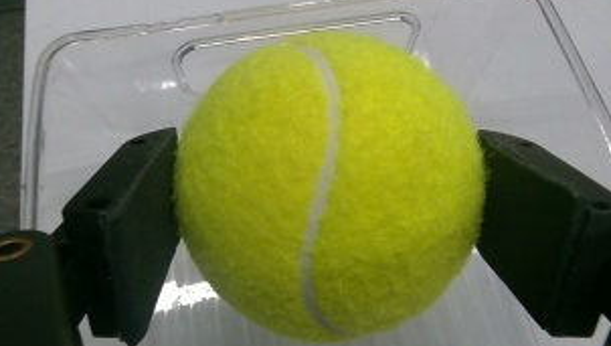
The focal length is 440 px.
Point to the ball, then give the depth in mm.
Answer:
[328,187], 75 mm

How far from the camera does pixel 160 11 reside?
0.237 metres

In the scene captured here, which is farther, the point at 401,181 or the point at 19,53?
the point at 19,53

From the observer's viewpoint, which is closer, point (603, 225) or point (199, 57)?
point (603, 225)

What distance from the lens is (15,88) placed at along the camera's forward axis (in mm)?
1006

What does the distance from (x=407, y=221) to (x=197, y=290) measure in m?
0.119

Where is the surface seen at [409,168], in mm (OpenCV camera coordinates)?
(18, -1, 77)

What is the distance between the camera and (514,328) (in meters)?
0.172

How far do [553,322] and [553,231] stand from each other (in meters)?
0.018

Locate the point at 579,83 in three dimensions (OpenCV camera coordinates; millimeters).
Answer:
(81, -26, 131)

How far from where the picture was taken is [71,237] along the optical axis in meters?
0.072

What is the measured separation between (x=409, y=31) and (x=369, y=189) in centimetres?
10.4

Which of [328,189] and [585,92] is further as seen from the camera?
[585,92]

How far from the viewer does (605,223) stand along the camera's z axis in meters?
0.073

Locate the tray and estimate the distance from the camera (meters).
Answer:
[575,77], 0.132 meters

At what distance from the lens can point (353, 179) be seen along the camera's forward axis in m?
0.075

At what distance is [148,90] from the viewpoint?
0.163 meters

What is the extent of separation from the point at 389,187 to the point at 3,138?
1.110m

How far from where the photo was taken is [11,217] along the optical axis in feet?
2.872
